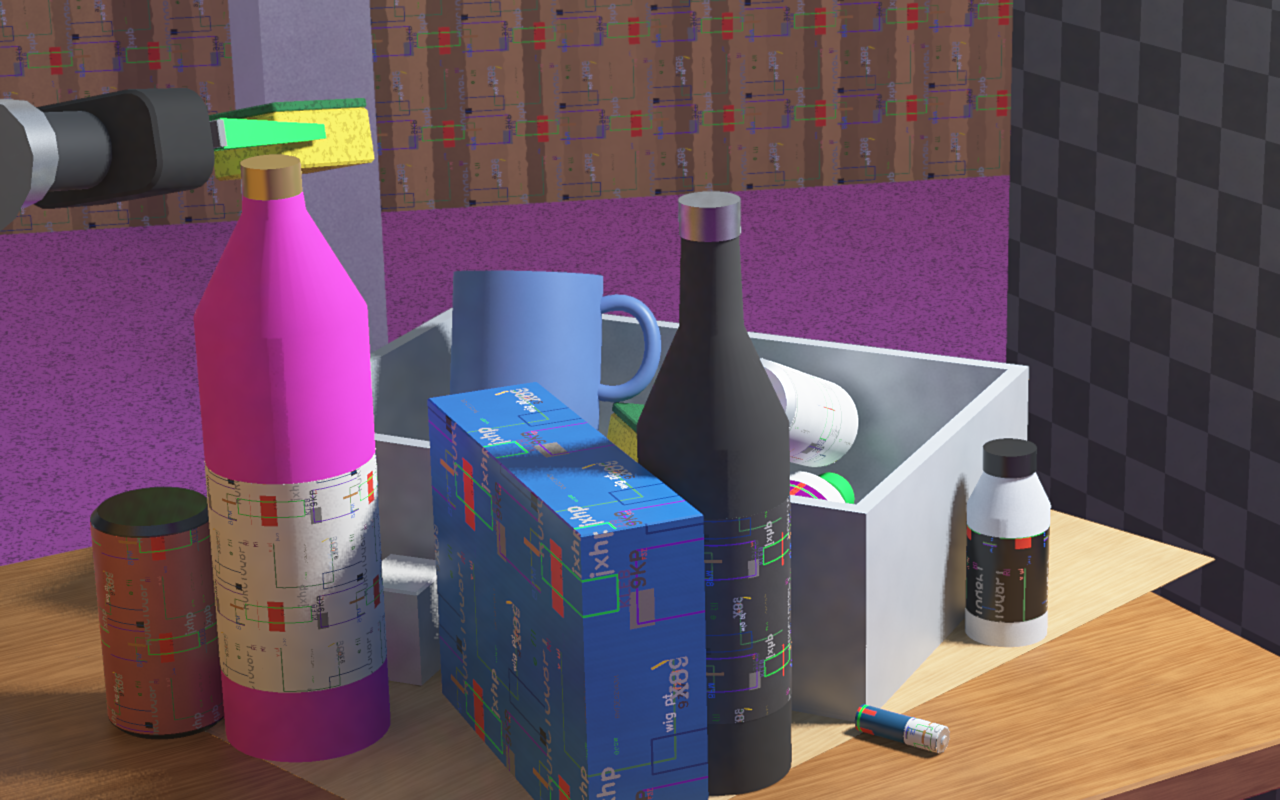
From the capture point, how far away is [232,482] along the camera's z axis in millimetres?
1445

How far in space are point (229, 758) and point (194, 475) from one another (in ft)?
7.418

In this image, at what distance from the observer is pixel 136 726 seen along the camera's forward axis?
59.56 inches

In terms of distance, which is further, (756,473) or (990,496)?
(990,496)

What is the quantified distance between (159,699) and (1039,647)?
1.604 ft

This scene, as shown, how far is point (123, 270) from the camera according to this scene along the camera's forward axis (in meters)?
4.641

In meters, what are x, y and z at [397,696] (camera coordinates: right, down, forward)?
(-0.133, 0.162, 1.561)

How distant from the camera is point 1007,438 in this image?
5.260 feet

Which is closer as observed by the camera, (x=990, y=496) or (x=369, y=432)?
(x=369, y=432)

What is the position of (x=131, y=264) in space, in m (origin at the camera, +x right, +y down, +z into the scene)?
(-0.833, -0.222, 4.673)

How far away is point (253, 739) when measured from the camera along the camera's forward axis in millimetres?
1491

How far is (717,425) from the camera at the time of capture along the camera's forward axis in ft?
4.528

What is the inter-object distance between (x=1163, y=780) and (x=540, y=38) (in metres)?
3.558

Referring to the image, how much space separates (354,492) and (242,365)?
0.299ft

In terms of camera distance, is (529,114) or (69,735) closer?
(69,735)

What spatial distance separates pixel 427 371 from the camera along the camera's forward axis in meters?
1.797

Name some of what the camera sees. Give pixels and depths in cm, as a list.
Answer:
- bottle (291, 483): 143.7 cm

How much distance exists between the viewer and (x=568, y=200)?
4985 mm
